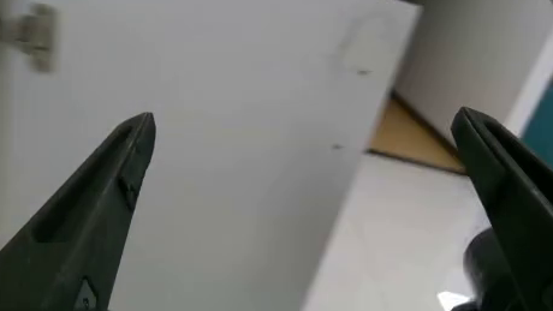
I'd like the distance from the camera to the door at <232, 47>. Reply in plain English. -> In this image, the depth of the door at <232, 47> is roughly 402 mm.
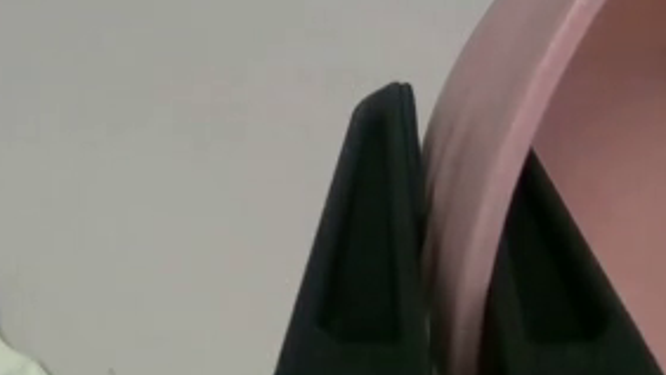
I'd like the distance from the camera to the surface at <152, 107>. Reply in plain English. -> In this image, the depth of the surface at <152, 107> is roughly 545 mm.
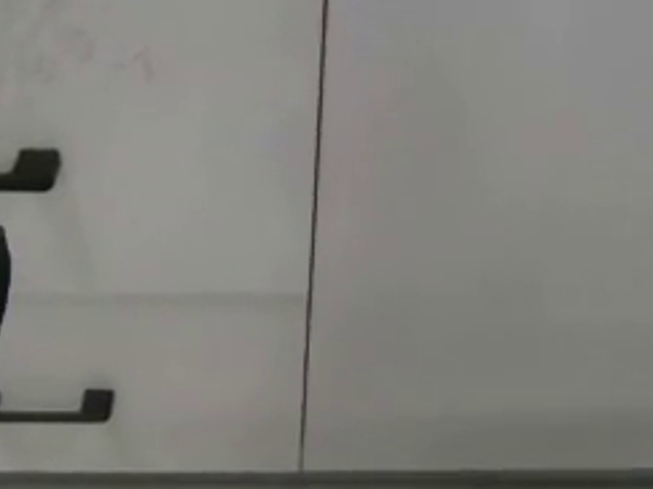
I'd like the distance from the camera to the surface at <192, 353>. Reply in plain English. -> In this image, the depth of the surface at <192, 353> is roughly 577 mm.
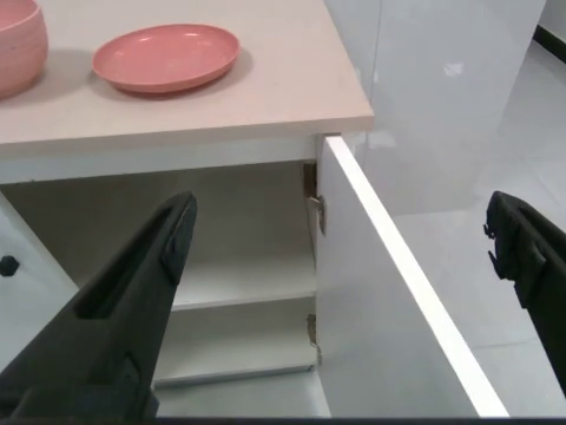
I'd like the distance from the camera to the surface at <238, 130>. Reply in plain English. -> In this image, the depth of the surface at <238, 130> is roughly 370 mm.
